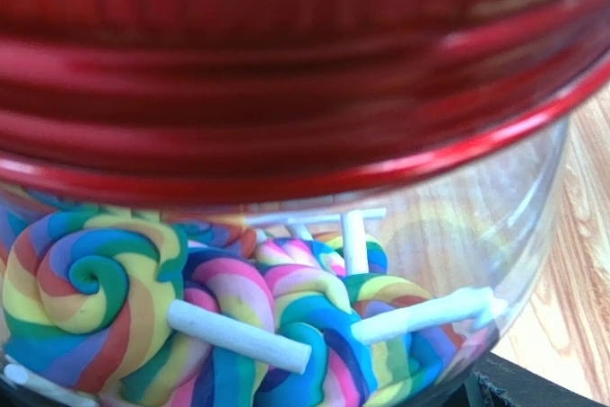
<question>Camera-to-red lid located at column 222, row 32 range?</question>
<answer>1.9 in</answer>
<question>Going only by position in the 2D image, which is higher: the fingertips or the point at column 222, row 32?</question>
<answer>the point at column 222, row 32</answer>
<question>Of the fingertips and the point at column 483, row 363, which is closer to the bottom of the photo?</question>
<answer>the point at column 483, row 363</answer>
